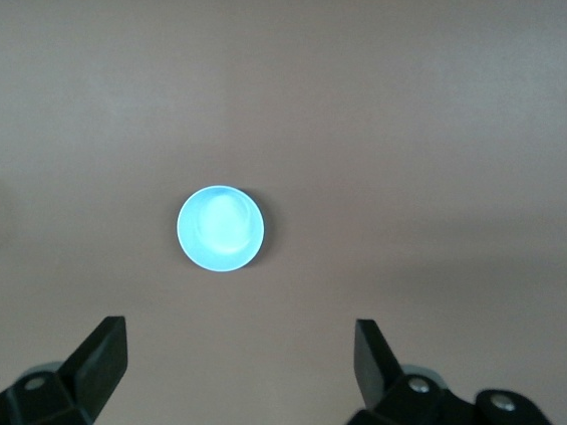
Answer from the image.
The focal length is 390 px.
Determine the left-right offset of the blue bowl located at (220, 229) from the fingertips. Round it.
Something like 6 cm left.

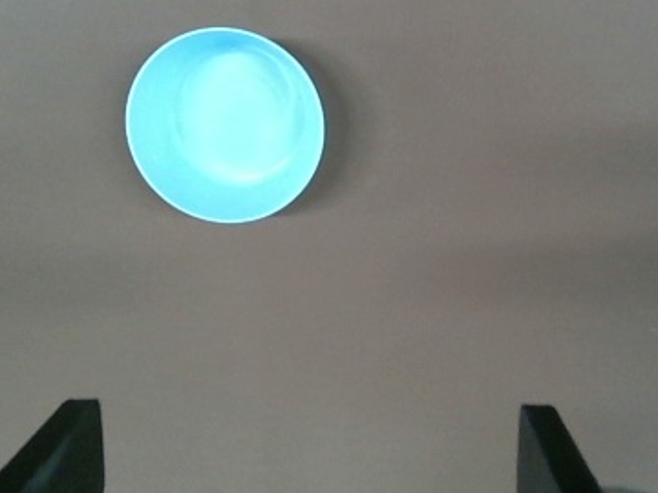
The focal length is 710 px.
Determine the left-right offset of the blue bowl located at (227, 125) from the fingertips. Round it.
Something like 8 cm left.

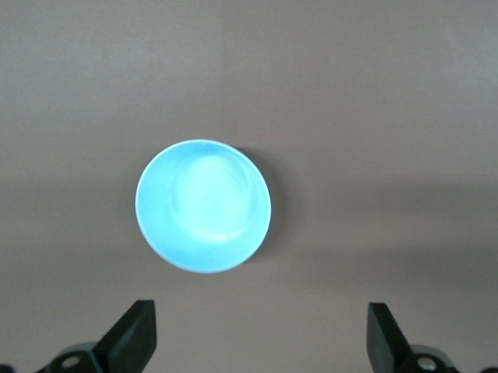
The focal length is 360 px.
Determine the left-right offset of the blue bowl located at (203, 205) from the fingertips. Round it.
Something like 7 cm left.

